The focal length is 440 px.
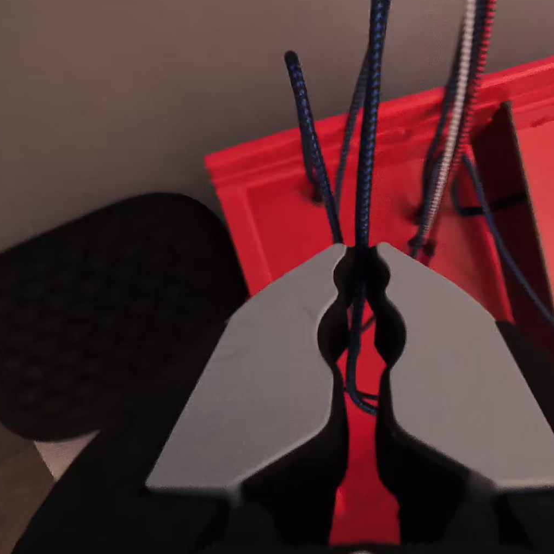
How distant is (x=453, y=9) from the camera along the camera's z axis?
0.255 metres

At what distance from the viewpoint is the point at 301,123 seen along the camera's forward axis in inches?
6.14

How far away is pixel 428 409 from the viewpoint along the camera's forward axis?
0.072 meters

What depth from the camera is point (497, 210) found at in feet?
0.745

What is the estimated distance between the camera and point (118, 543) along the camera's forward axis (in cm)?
6.3

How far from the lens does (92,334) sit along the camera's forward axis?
30.2 centimetres

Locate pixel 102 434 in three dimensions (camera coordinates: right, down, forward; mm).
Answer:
(-27, 26, 80)

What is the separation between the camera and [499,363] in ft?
0.253

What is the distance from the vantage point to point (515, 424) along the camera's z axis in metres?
0.066

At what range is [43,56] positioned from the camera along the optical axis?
1.008ft
